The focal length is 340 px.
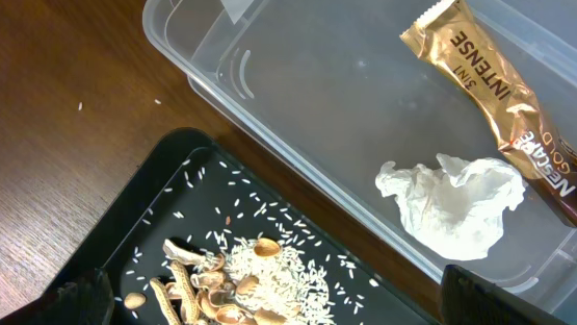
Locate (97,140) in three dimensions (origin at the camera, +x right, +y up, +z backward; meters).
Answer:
(-0.164, 0.019, -0.283)

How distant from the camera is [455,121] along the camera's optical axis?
26.2cm

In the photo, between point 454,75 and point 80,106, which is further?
point 80,106

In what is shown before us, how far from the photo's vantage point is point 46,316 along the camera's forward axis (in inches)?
2.66

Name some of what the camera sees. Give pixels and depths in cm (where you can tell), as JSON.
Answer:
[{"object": "brown-and-gold snack wrapper", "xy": [501, 85], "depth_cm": 23.0}, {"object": "crumpled white tissue", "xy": [454, 200], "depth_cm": 20.7}, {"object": "small black tray", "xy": [143, 217], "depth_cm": 27.5}, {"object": "clear plastic box", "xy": [340, 114]}]

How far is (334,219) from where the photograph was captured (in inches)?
10.47

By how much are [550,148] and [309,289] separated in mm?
195

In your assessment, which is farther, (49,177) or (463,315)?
(49,177)

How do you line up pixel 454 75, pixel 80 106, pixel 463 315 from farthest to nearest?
pixel 80 106 > pixel 454 75 > pixel 463 315

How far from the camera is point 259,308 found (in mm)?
258

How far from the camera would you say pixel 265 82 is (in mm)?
275

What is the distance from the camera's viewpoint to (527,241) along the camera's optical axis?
0.828 feet

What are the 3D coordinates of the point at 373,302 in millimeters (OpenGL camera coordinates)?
(65, -107, -259)

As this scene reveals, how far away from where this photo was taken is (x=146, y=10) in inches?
6.91

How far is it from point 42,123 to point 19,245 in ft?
0.352

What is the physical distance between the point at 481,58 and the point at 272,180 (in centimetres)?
17.1

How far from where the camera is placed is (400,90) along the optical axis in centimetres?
26.7

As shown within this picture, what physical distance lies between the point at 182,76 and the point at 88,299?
23.0 centimetres
